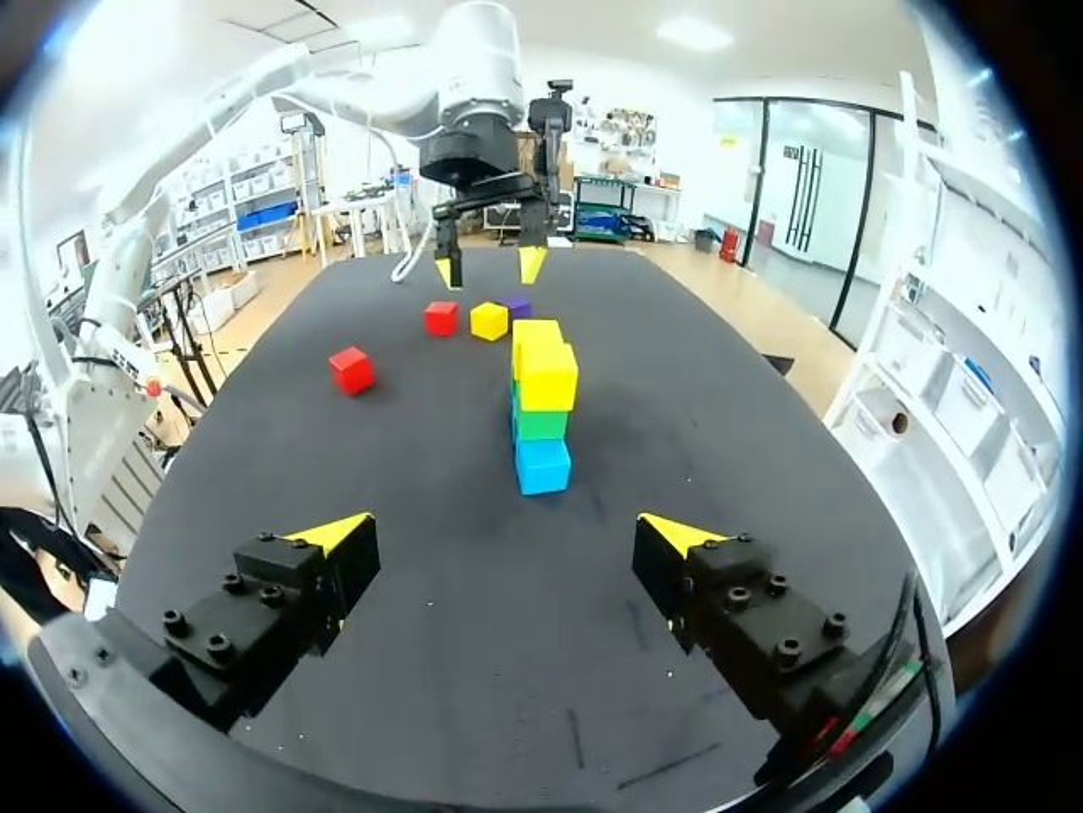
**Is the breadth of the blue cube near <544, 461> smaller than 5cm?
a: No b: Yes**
b

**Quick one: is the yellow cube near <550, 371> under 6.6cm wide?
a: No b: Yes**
b

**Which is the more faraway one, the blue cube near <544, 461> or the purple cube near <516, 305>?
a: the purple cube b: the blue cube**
a

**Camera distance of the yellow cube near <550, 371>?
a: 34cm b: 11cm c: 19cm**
c

